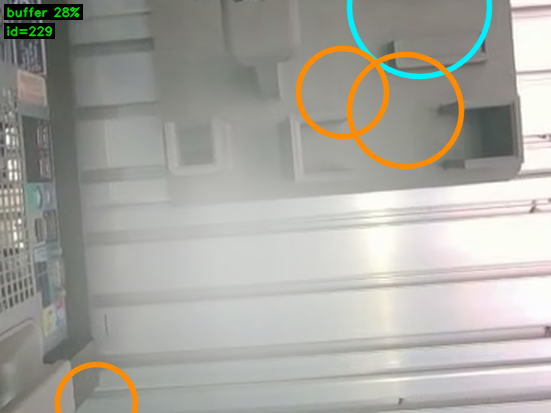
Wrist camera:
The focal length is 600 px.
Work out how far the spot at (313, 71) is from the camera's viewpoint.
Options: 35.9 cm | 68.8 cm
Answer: 35.9 cm
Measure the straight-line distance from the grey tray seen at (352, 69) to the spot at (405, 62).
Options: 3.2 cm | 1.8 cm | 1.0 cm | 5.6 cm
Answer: 3.2 cm
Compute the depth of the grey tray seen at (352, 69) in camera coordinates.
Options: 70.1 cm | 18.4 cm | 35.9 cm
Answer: 35.9 cm
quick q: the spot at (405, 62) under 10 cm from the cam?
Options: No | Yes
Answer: No
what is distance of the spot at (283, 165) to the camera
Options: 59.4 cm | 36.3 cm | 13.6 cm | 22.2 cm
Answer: 36.3 cm
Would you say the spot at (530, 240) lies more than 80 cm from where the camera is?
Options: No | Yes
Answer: No
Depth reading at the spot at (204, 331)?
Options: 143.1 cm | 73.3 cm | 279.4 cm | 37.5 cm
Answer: 37.5 cm
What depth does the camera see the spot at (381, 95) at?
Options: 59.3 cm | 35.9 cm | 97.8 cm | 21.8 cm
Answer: 35.9 cm
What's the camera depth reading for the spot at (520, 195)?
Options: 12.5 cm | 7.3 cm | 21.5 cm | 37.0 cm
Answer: 37.0 cm
